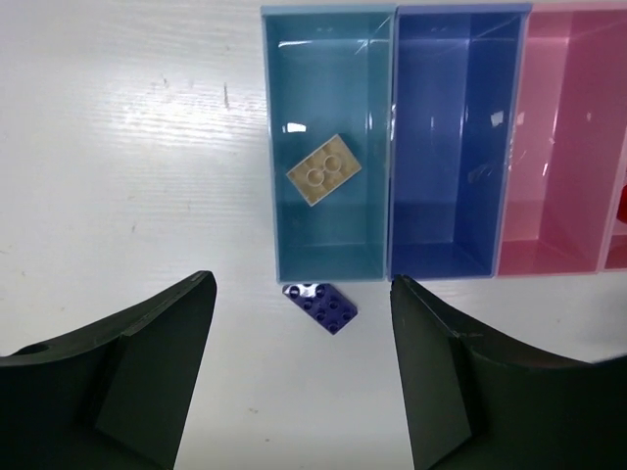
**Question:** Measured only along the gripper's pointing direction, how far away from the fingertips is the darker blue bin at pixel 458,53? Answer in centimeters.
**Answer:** 20.2 centimeters

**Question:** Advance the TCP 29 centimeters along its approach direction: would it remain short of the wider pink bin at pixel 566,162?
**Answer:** No

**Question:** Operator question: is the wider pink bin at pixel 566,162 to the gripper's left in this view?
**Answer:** No

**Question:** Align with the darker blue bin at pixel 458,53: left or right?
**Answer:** Right

